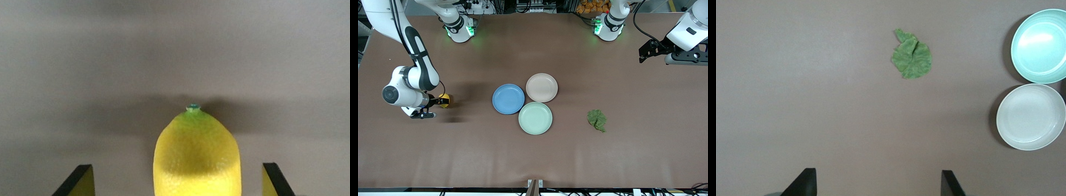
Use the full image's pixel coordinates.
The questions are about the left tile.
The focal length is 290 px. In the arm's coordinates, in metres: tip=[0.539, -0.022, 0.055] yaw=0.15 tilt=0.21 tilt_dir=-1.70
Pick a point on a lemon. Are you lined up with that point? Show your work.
Lemon: at (196, 173)
Going straight down, the gripper lands at: (180, 157)
Offset right in the image ≈ 0.010 m
Offset up in the image ≈ -0.007 m
Image right, in the arm's axes = (cos(yaw), sin(yaw)) = (cos(0.15), sin(0.15)) = (0.989, 0.149)
Image up, in the arm's axes = (-sin(yaw), cos(yaw)) = (-0.149, 0.989)
Move = offset right · image right + offset up · image up = 0.010 · (0.989, 0.149) + (-0.007) · (-0.149, 0.989) = (0.011, -0.005) m
Target = tip + move = (0.539, -0.022) + (0.011, -0.005) = (0.550, -0.027) m
Distance to move = √(0.011² + (-0.005)²) = 0.012 m
Lined up (within 0.02 m)? 0.012 < 0.02, so yes
